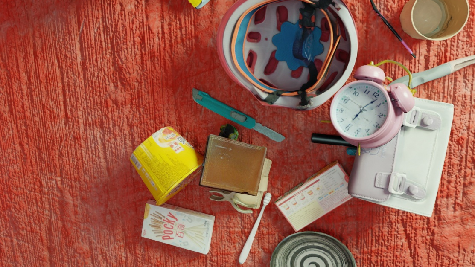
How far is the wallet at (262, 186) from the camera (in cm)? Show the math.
Endpoints: (271, 160), (232, 202)
Actual size: about 12.0 cm
Size in pixels = sqrt((271 - 232)^2 + (202 - 160)^2) = 57 px
Focal length: about 390 px
Distance = focal length * actual size / size in pixels = 390 * 12.0 / 57 = 82.1 cm
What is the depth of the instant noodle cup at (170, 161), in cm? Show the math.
Endpoints: (143, 181), (190, 144)
Actual size: about 12.2 cm
Size in pixels = sqrt((190 - 143)^2 + (181 - 144)^2) = 60 px
Distance = focal length * actual size / size in pixels = 390 * 12.2 / 60 = 79.3 cm
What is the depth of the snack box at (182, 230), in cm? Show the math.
Endpoints: (143, 218), (211, 236)
Actual size: about 15.7 cm
Size in pixels = sqrt((211 - 143)^2 + (236 - 218)^2) = 70 px
Distance = focal length * actual size / size in pixels = 390 * 15.7 / 70 = 87.5 cm
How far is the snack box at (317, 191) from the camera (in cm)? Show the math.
Endpoints: (284, 216), (348, 175)
Actual size: about 15.4 cm
Size in pixels = sqrt((348 - 284)^2 + (216 - 175)^2) = 76 px
Distance = focal length * actual size / size in pixels = 390 * 15.4 / 76 = 79.0 cm
